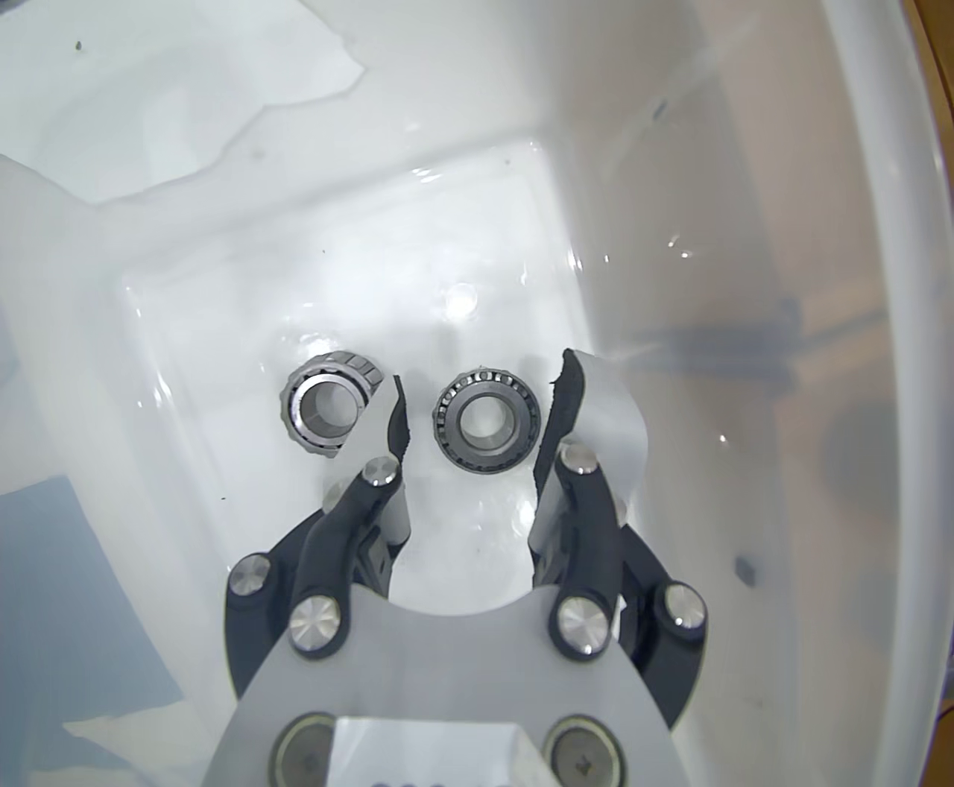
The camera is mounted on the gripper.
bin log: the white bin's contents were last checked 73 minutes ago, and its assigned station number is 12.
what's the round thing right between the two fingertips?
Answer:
it's a metal tapered roller bearing.
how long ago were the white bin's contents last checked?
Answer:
they were last checked 73 minutes ago.
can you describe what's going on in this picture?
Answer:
a gripper with two open fingers is reaching down into a white plastic bin. two metal roller bearings sit on the bottom, one between the fingertips and the other partly hidden behind the left finger.
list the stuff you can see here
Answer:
there's a white plastic bin, two metal roller bearings and a grey and black two-fingered gripper.
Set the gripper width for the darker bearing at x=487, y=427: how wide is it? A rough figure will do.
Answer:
4 cm
